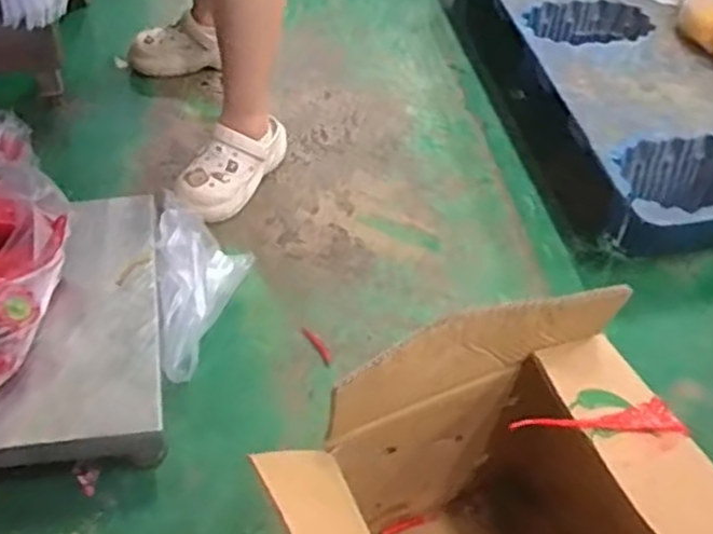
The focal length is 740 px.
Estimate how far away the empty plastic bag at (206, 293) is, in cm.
105.1
